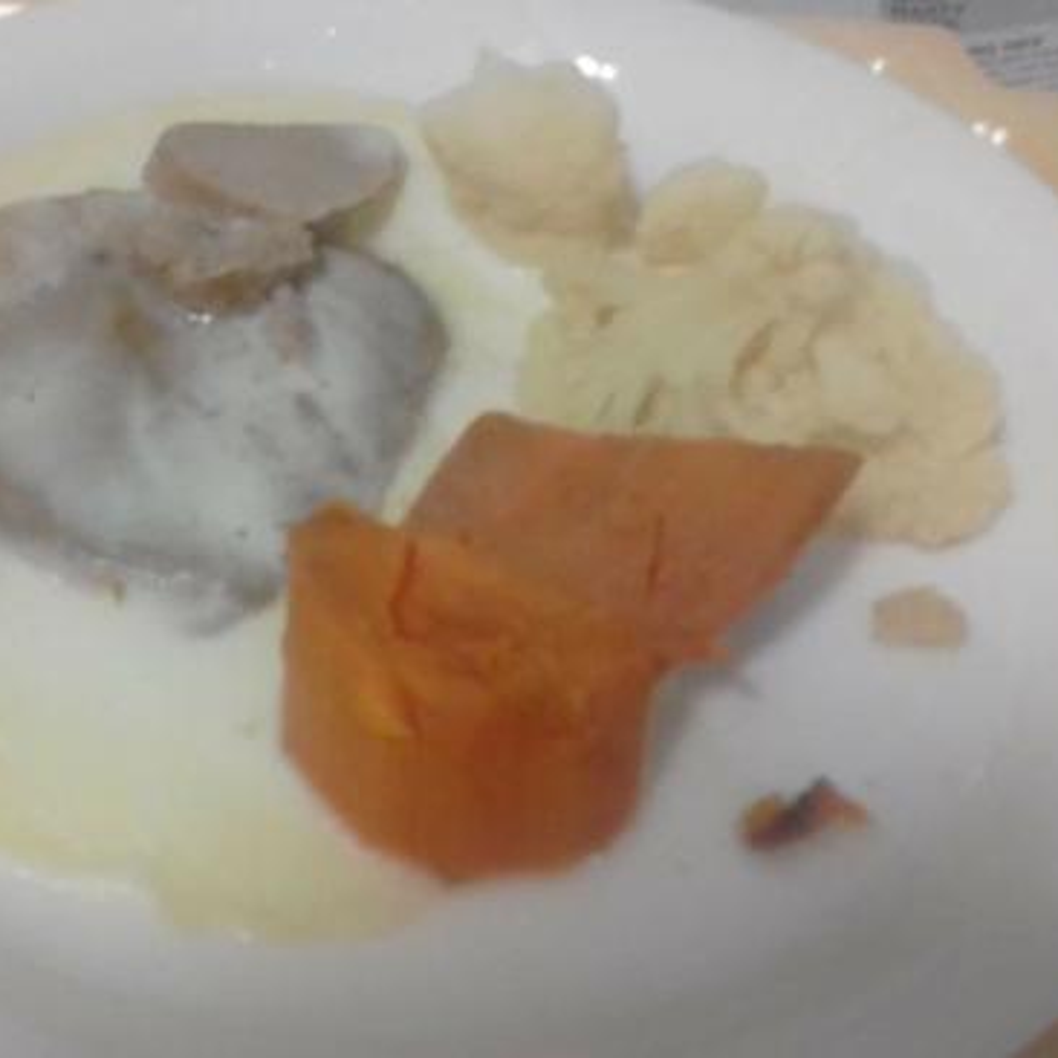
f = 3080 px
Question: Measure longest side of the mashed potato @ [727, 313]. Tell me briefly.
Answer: It measures roughly 10.8 centimetres.

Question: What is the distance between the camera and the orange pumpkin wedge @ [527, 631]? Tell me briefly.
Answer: I'd say 42.2 centimetres.

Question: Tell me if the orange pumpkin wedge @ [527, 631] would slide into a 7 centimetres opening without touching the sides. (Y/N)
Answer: Y

